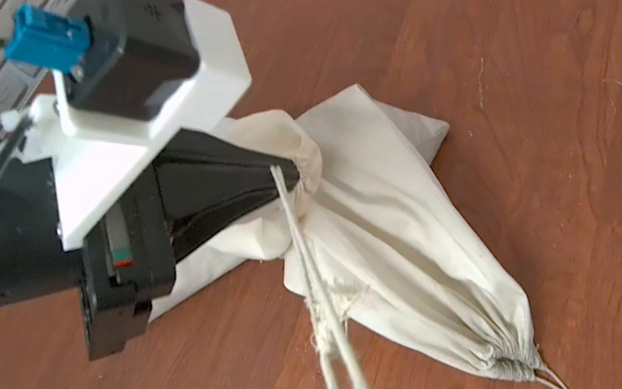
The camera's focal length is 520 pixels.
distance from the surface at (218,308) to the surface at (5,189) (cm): 30.2
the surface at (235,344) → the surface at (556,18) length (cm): 39.6
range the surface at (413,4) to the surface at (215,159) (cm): 37.8
